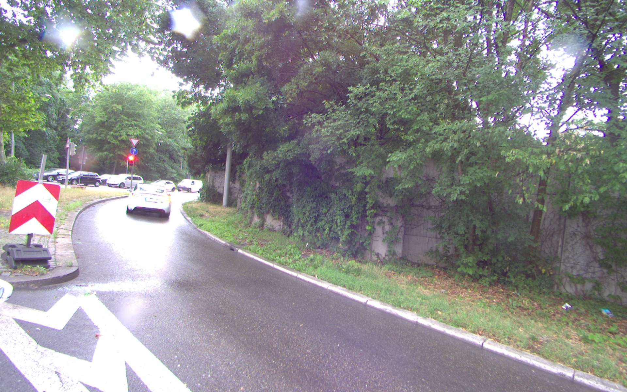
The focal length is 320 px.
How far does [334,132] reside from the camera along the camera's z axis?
7061mm

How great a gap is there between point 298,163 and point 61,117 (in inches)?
2569

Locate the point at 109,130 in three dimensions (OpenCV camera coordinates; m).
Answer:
(-35.56, -12.27, 55.67)

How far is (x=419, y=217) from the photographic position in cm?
1015

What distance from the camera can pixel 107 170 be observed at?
207 ft

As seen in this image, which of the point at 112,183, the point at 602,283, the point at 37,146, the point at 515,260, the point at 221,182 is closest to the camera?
the point at 602,283

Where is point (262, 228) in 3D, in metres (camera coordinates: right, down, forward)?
(-2.20, 0.95, 13.51)

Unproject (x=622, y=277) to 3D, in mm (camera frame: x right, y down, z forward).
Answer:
(6664, 1513, 6973)

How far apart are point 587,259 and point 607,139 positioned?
3.22 metres

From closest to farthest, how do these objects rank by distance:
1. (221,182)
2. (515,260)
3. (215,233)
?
(515,260) → (215,233) → (221,182)

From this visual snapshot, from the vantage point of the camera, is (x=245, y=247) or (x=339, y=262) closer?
(x=339, y=262)

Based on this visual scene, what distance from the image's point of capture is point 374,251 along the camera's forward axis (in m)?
9.48

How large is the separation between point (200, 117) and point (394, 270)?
19194mm

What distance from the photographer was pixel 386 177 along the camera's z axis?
9.39 metres

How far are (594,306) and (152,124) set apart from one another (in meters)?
66.7

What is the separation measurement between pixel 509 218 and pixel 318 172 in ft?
18.2

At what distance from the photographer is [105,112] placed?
172 feet

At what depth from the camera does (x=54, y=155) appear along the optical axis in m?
51.5

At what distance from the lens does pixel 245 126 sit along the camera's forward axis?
33.5 ft

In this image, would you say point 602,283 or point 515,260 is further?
point 515,260

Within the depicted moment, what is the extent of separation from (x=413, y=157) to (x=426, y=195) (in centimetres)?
272

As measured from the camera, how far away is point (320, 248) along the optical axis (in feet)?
33.2

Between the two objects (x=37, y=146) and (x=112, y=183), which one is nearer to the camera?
(x=112, y=183)
